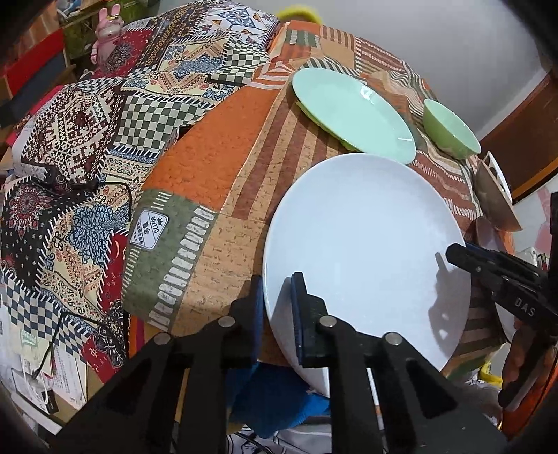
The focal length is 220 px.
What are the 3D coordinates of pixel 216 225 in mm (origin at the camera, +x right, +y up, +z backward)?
(-43, 0, -141)

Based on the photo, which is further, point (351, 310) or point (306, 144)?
point (306, 144)

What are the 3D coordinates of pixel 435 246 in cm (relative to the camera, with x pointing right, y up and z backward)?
(14.6, -1.9, -16.2)

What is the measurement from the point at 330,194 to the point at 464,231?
8.09 inches

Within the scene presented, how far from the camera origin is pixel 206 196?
0.150 meters

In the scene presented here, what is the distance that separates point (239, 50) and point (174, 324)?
0.496 m

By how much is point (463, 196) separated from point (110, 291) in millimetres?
489

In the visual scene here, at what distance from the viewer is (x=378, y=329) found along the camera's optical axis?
129 mm

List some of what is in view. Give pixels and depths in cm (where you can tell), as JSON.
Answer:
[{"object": "white plate", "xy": [366, 251], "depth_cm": 15.1}, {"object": "folded patterned cloth", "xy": [87, 147]}, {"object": "mint green plate", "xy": [352, 111], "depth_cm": 24.2}, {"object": "green bowl", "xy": [451, 129], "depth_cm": 30.2}]

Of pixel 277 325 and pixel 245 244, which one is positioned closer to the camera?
pixel 277 325

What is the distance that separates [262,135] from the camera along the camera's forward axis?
193 mm

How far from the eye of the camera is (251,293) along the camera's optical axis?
0.327 ft

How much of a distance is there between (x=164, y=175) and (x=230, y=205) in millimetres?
61

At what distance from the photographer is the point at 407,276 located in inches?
5.94

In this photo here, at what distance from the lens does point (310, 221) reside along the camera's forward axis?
141mm

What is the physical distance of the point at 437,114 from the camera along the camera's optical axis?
0.982 feet

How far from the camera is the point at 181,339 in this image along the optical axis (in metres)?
0.068
